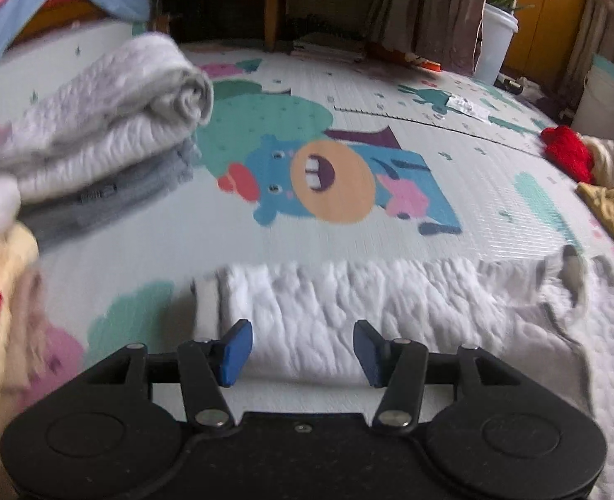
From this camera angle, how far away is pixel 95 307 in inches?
8.66

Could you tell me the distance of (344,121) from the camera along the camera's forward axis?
497 mm

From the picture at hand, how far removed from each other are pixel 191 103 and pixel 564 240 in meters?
0.539

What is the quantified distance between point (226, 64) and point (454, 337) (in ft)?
2.748

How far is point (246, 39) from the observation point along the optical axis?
98.4 cm

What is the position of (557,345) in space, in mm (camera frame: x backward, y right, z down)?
(-162, 183, 68)

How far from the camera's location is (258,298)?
21.7cm

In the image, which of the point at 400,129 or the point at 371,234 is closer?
the point at 371,234

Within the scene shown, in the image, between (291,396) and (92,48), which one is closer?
(291,396)

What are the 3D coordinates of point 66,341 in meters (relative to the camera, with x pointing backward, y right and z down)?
(-0.193, -0.202, 0.076)

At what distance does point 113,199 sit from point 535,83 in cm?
187.3

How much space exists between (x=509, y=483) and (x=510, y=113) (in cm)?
113.2

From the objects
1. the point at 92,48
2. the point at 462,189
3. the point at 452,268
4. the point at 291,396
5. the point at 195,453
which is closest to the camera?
the point at 195,453

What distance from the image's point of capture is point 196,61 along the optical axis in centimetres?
73.3

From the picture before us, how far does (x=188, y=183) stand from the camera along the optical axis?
1.116ft

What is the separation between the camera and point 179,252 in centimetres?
27.2

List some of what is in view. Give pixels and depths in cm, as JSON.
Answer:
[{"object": "white quilted garment", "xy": [385, 312], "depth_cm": 21.6}, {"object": "play mat", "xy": [488, 162], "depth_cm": 48.6}]

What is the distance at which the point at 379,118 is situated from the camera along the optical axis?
0.527 m
